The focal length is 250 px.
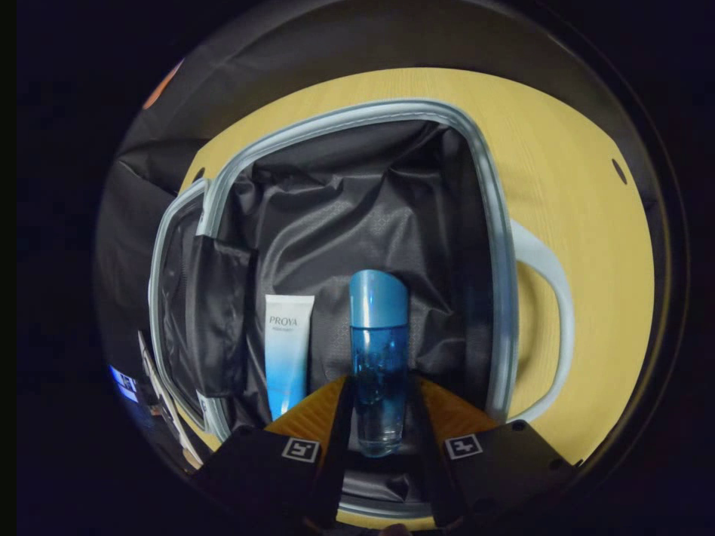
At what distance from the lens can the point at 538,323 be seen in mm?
159

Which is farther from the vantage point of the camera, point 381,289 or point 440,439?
point 381,289

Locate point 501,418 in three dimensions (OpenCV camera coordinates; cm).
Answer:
(6.8, 8.0, 8.1)

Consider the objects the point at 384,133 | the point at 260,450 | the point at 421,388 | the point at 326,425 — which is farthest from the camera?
the point at 384,133

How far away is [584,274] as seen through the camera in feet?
0.485

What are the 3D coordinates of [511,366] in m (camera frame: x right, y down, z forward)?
(0.070, 0.049, 0.088)

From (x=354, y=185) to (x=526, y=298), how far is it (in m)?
0.172

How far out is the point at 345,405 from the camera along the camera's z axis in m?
0.098

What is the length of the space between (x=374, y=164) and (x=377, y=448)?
0.731 feet

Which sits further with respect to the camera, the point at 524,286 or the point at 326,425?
the point at 524,286

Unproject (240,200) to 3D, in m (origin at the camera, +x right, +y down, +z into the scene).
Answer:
(-0.113, -0.077, 0.213)

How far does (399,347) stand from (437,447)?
72mm

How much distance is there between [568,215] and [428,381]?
0.669 feet

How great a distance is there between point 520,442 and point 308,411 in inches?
3.41

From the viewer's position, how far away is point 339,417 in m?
0.085

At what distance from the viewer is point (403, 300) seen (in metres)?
0.136

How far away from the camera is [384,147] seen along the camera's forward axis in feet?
0.519

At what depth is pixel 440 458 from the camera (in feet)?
0.170

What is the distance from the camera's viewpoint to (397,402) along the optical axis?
0.383 feet

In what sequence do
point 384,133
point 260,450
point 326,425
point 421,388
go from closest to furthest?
1. point 260,450
2. point 326,425
3. point 421,388
4. point 384,133

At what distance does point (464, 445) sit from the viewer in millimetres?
54

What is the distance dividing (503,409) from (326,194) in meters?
0.204
